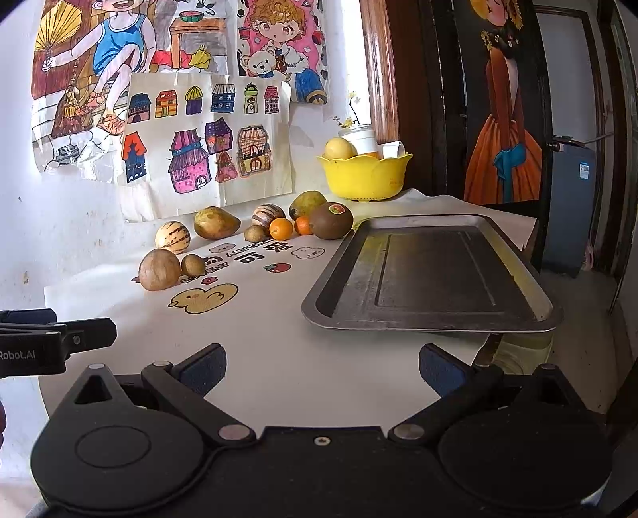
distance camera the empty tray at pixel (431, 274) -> 11.0 in
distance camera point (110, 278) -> 13.2 in
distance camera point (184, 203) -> 18.3 in
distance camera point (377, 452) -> 2.0 in
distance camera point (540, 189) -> 42.5 in
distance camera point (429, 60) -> 26.5 in
